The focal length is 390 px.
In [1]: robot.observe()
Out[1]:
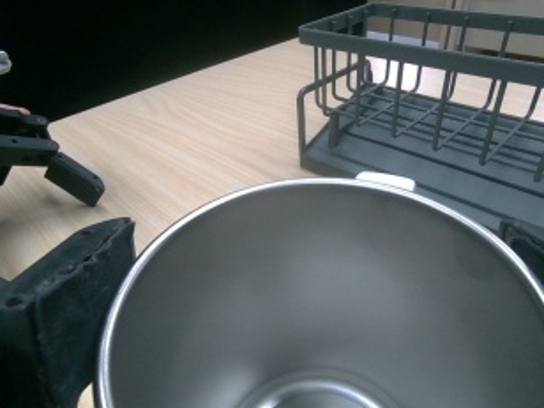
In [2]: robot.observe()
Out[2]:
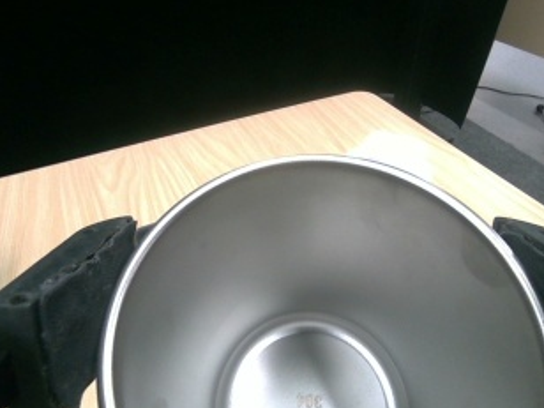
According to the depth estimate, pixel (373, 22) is 1091 mm from the camera.
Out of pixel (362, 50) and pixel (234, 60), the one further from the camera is pixel (362, 50).
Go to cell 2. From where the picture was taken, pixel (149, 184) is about 398 mm away.
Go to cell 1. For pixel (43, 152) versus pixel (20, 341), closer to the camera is pixel (20, 341).
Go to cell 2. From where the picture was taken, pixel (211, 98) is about 948 mm away.
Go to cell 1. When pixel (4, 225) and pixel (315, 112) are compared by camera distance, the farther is pixel (315, 112).
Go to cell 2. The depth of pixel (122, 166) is 427 mm.
